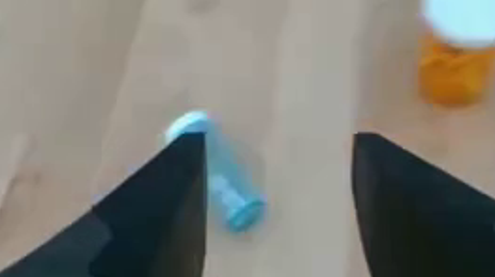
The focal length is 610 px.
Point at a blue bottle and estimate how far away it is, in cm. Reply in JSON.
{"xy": [236, 200], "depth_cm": 29.9}
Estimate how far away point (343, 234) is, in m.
0.297
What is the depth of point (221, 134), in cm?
33.8
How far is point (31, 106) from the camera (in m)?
0.368
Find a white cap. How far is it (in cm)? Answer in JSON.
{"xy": [471, 6], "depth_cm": 28.9}
